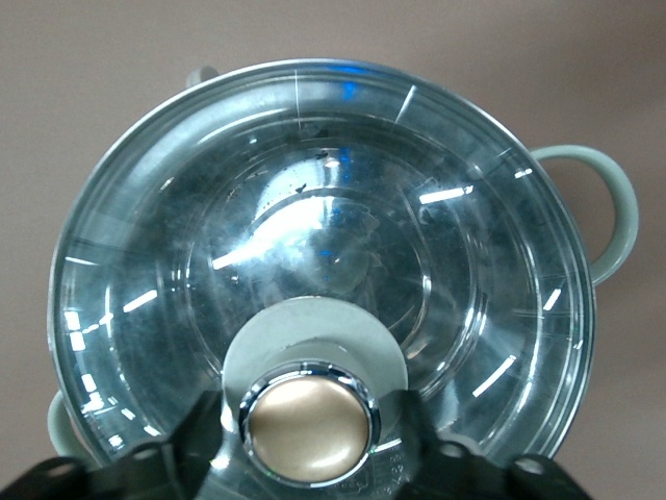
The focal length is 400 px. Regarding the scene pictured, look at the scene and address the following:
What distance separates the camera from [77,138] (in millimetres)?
306

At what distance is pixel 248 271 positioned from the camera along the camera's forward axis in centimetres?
19.7

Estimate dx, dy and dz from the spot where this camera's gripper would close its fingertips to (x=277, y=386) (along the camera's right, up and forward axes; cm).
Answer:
(-0.8, 2.2, -4.1)

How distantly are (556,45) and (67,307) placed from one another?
0.341 m

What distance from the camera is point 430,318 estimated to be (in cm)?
20.1

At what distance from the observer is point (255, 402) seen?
12.4 cm

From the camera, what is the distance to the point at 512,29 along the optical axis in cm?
28.2

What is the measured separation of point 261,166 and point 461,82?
0.593 feet

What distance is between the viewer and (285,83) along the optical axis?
16.9 cm

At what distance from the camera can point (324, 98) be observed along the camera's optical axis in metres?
0.173

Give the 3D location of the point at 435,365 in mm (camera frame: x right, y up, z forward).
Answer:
(49, -54, 197)

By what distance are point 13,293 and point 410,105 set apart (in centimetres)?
35.3

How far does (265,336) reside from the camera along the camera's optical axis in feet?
0.480

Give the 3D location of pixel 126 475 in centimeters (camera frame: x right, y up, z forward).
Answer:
(-5.4, -5.6, 10.2)

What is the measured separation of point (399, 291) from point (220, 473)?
4.69 inches

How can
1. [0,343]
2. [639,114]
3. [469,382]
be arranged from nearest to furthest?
[469,382], [639,114], [0,343]

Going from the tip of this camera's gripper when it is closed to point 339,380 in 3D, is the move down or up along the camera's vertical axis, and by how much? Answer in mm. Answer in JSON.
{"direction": "up", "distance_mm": 24}

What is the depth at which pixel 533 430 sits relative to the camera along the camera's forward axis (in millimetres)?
181

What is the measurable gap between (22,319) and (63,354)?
21.1 centimetres

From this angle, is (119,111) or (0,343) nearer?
(119,111)

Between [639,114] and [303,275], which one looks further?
[639,114]

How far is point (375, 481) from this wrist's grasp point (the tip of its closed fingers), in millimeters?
56

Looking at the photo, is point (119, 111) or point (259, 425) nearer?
point (259, 425)

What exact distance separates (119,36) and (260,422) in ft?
0.983

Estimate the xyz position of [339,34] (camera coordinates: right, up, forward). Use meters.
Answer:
(0.003, 0.157, 0.286)

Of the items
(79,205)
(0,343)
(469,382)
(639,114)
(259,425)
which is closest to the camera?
(259,425)

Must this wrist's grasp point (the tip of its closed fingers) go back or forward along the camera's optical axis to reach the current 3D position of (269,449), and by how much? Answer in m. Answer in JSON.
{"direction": "back", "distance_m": 0.038}
